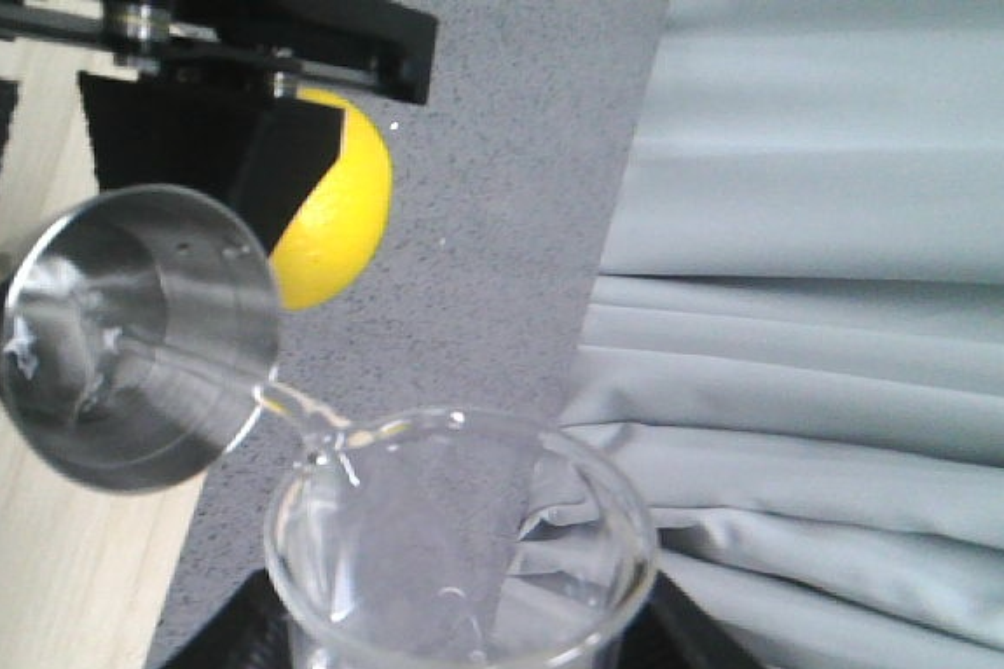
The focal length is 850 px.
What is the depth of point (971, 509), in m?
0.47
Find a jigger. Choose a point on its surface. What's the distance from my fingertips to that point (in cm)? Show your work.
Where the fingertips would meet: at (470, 633), depth ≈ 11.7 cm
Jigger: at (147, 278), depth ≈ 13.0 cm
Ahead = object depth − fingertip depth = 13.0 − 11.7 = 1.3 cm
Right of the fingertips ≈ -4.9 cm
Down from the fingertips ≈ -5.0 cm
Total distance = √(ahead² + right² + down²) = √(1.3² + (-4.9)² + (-5.0)²) = 7.1 cm
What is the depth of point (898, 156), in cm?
55.3
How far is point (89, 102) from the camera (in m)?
0.15
